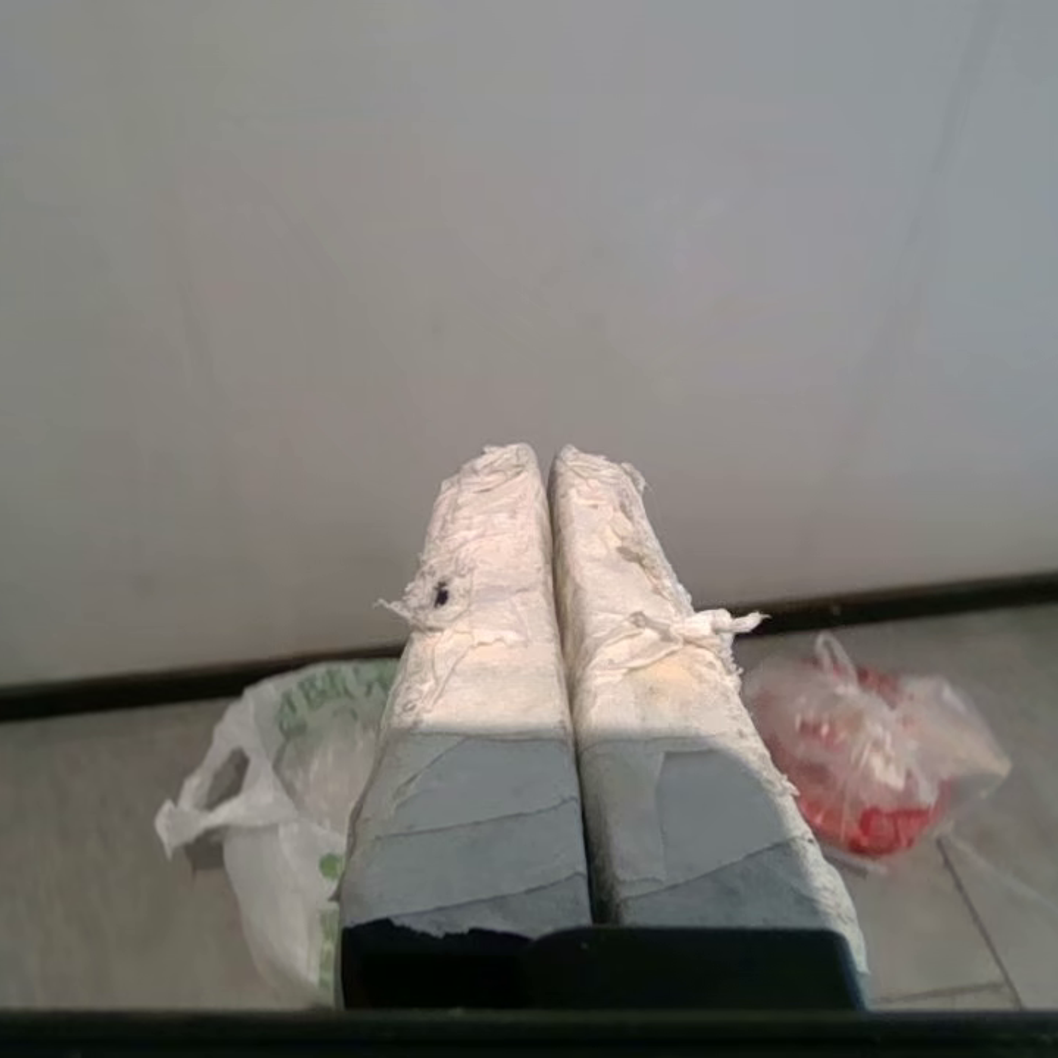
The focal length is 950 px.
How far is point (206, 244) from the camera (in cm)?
63.3
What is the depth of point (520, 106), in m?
0.598
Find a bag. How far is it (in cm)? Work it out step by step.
Location: (885, 751)
Opposite edges: (823, 635), (931, 835)
Apparent size = sqrt((931 - 823)^2 + (835 - 635)^2) = 227 px
Physical size ≈ 18.7 cm
Depth = focal length * physical size / apparent size = 950 * 18.7 / 227 = 78.3 cm
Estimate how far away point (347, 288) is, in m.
0.668
